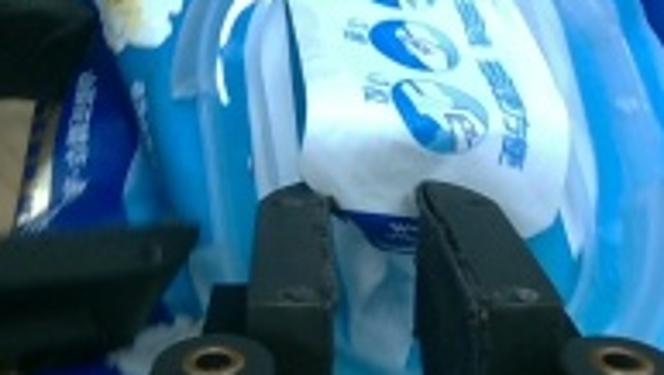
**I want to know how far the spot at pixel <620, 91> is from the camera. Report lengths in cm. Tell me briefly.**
Depth: 12.8 cm.

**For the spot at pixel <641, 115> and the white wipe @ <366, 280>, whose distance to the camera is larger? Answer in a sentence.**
The spot at pixel <641, 115> sits farther back.

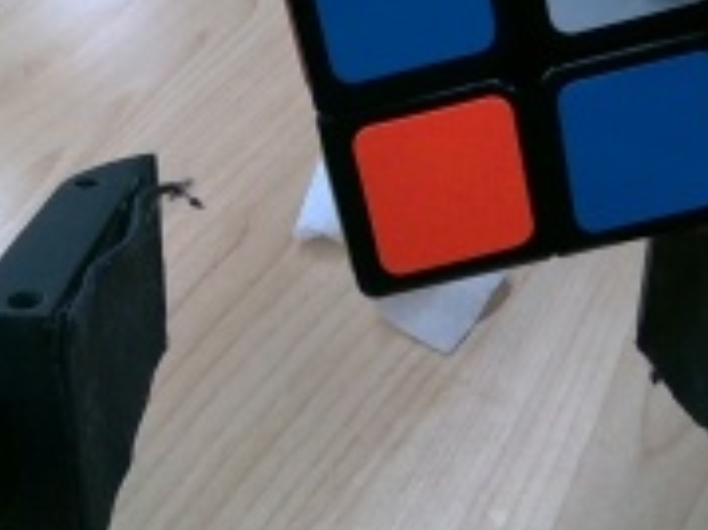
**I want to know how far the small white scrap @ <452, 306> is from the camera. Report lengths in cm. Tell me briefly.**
Depth: 22.6 cm.

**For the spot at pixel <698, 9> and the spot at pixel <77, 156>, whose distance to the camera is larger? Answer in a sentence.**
The spot at pixel <77, 156> sits farther back.

